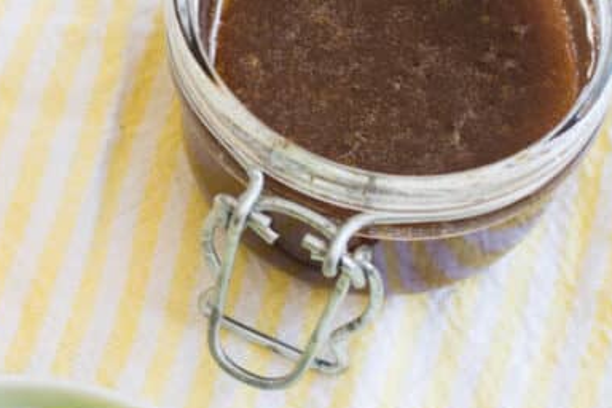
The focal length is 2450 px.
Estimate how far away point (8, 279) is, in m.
0.52
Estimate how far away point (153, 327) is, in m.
0.52
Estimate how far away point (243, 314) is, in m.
0.52
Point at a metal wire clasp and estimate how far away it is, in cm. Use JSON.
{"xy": [319, 251], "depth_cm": 46.9}
